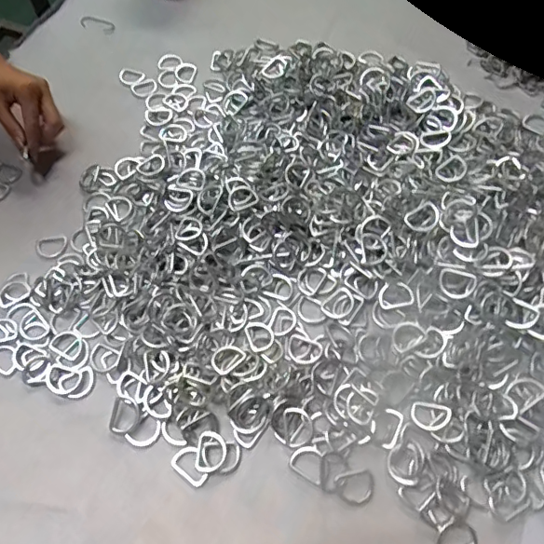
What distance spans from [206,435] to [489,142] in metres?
0.439

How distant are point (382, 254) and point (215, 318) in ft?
0.579

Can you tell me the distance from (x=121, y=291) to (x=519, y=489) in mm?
390

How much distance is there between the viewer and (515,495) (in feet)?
1.436

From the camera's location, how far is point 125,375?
475mm

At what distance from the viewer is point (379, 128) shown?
0.601m

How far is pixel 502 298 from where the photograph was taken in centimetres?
49.3

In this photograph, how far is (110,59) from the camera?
666 millimetres

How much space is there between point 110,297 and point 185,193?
13.6 cm

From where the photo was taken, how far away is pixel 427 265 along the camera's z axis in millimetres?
523

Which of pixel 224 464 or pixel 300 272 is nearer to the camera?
pixel 224 464

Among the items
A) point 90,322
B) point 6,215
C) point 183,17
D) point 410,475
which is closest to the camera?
point 410,475

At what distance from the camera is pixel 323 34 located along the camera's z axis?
70.2 centimetres

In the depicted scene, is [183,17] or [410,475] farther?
[183,17]

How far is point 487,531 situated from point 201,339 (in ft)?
0.928

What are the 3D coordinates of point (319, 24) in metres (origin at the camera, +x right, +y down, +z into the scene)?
(0.063, -0.335, 0.704)

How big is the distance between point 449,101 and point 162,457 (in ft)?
1.626

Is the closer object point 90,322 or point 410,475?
point 410,475

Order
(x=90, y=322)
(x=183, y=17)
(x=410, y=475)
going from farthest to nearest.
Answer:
1. (x=183, y=17)
2. (x=90, y=322)
3. (x=410, y=475)

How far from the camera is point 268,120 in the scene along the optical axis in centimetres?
59.5

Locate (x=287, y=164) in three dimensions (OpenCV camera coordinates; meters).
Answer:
(0.016, -0.117, 0.565)

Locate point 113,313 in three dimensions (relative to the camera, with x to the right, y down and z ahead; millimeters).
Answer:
(-156, 41, 500)

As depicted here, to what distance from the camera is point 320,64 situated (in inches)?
24.43
